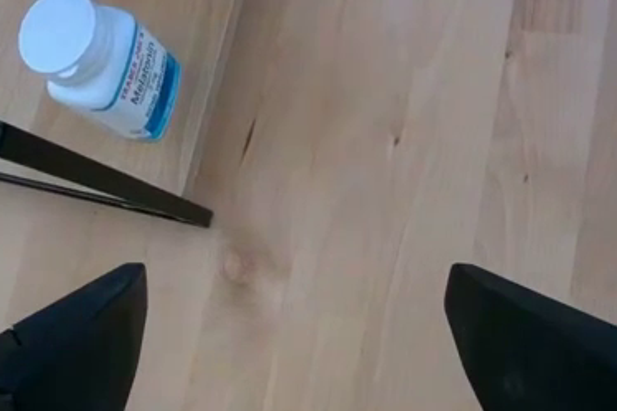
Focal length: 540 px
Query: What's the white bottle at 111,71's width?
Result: ~5.1 cm
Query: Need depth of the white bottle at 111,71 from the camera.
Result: ~24.3 cm
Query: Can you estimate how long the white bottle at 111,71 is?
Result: ~8.6 cm
